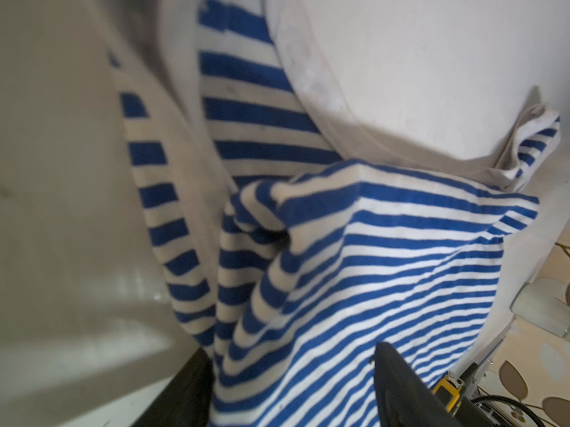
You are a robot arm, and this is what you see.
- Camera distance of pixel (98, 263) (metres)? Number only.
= 0.068
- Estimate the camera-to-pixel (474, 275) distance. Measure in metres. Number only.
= 0.169
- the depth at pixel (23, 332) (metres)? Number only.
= 0.066
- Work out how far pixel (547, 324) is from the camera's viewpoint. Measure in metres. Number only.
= 0.424
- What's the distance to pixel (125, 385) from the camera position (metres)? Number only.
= 0.087
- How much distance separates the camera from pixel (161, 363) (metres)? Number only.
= 0.091
